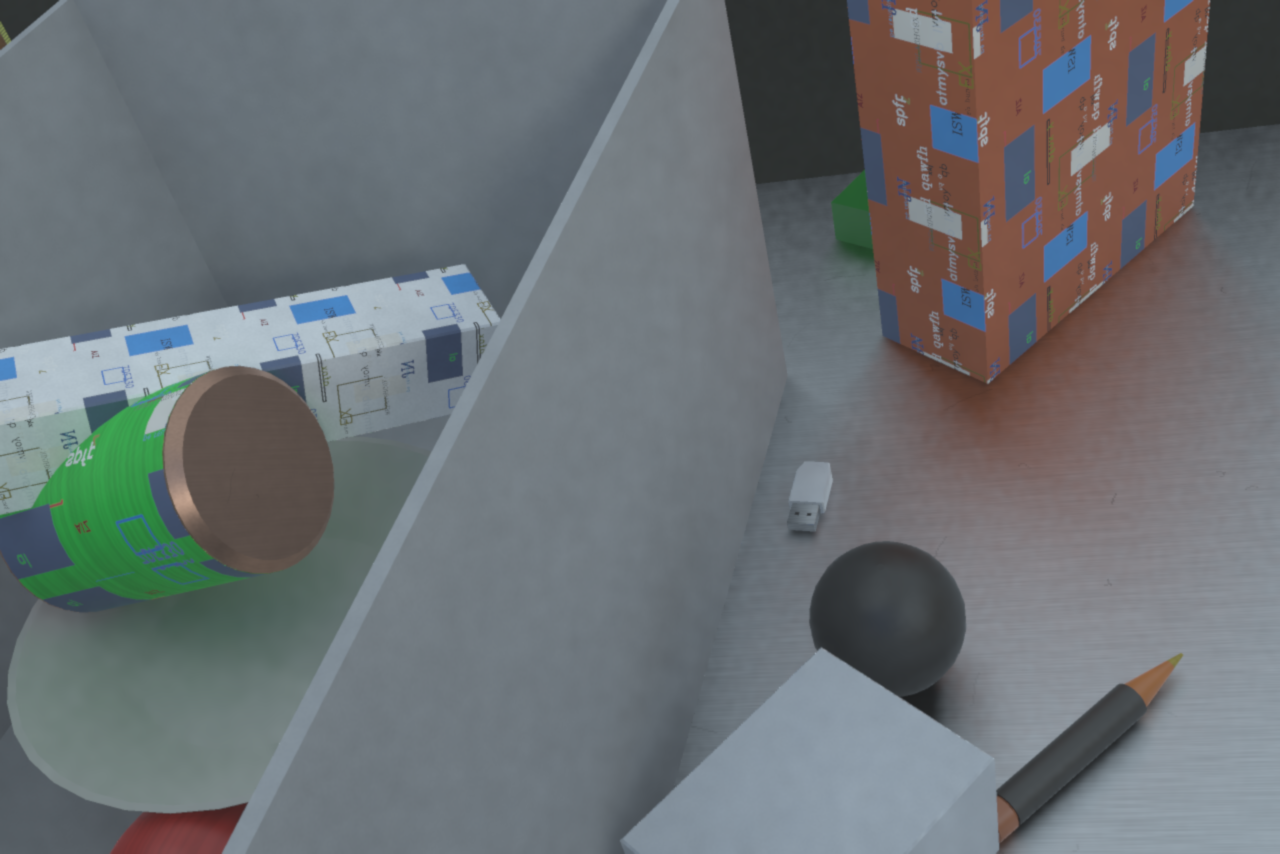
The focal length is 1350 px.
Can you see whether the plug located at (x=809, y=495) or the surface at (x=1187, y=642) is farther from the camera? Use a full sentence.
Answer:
Measured from the camera, the farther of the plug located at (x=809, y=495) and the surface at (x=1187, y=642) is the plug located at (x=809, y=495).
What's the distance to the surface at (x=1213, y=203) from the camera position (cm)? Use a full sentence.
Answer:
In camera coordinates, the surface at (x=1213, y=203) has a depth of 68.6 cm.
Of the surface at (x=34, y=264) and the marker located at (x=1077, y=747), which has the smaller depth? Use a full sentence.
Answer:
Comparing the surface at (x=34, y=264) and the marker located at (x=1077, y=747), the smaller distance from the camera belongs to the marker located at (x=1077, y=747).
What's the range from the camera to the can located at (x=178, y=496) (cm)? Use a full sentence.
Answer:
From the lens, the can located at (x=178, y=496) is about 44.3 cm away.
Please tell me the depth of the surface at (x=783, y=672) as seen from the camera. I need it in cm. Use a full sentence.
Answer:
The depth of the surface at (x=783, y=672) is 52.3 cm.
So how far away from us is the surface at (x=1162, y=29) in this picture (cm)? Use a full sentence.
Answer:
In this image, the depth of the surface at (x=1162, y=29) is roughly 59.7 cm.
